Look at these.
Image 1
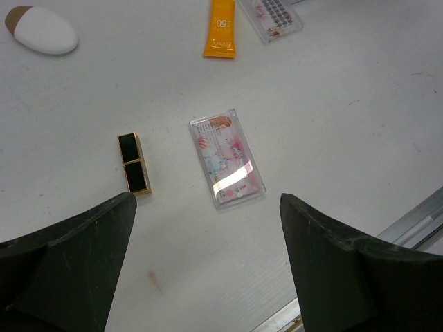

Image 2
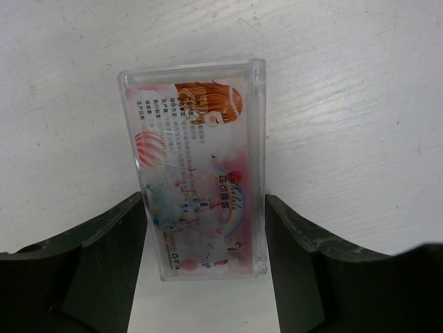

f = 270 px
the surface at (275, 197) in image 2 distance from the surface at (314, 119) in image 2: 4 cm
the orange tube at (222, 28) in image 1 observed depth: 38 cm
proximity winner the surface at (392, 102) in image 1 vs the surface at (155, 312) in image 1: The surface at (155, 312) in image 1
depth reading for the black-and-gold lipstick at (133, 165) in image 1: 32 cm
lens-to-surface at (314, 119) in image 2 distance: 13 cm
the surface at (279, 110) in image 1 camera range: 37 cm
